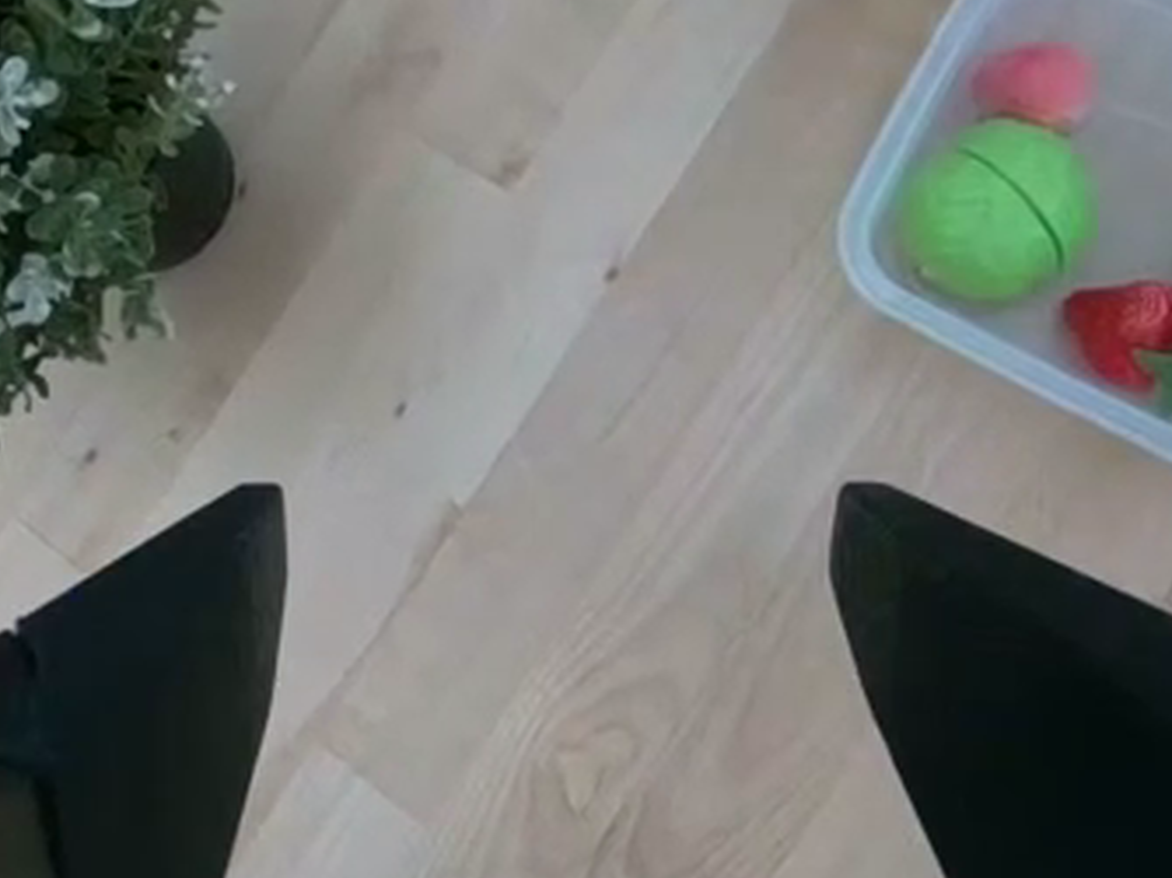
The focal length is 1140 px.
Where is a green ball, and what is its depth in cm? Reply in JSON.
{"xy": [995, 201], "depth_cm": 31.8}
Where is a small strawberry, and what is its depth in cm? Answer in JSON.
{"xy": [1142, 334], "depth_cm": 31.5}
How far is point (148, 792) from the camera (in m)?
0.07
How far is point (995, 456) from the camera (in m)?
0.34
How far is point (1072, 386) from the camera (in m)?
0.30
